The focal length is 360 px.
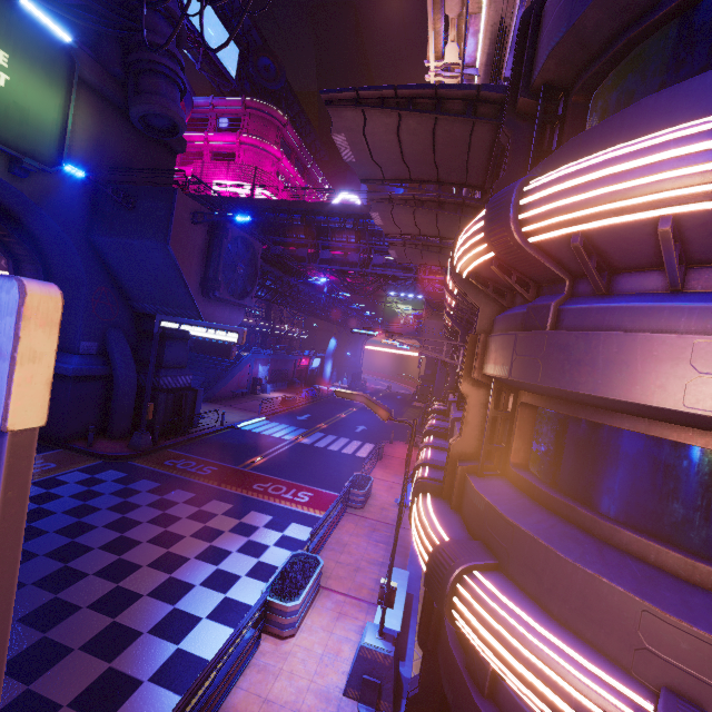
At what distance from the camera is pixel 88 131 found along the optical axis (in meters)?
17.5

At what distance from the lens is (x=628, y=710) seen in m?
2.79

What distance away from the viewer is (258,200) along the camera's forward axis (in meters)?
32.2

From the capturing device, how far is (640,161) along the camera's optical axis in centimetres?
305

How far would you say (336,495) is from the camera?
1756cm

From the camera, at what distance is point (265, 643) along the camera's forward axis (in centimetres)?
831

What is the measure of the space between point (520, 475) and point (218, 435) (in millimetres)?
22647

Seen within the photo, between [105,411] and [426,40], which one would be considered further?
[426,40]

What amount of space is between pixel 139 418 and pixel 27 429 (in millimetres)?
21783

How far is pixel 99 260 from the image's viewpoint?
19.1 m

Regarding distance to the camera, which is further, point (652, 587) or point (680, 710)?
point (652, 587)

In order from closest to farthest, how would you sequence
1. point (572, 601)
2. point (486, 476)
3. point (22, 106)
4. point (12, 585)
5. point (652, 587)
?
point (12, 585)
point (652, 587)
point (572, 601)
point (486, 476)
point (22, 106)

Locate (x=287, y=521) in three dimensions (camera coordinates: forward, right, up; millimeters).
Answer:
(14375, -2763, -6671)

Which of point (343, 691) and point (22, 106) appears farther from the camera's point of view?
point (22, 106)

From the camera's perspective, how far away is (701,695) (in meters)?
2.78

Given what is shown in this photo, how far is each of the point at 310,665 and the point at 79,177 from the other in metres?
22.2

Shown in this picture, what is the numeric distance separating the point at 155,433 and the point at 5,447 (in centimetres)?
1992

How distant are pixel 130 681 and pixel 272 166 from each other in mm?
53499

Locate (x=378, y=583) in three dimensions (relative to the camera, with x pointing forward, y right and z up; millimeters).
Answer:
(11117, 712, -7105)

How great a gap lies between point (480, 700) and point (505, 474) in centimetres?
283

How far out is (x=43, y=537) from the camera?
36.2 feet

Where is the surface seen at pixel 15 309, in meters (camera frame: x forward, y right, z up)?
(2.29, -2.20, 0.30)

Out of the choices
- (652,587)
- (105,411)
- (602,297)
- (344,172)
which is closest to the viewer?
(652,587)
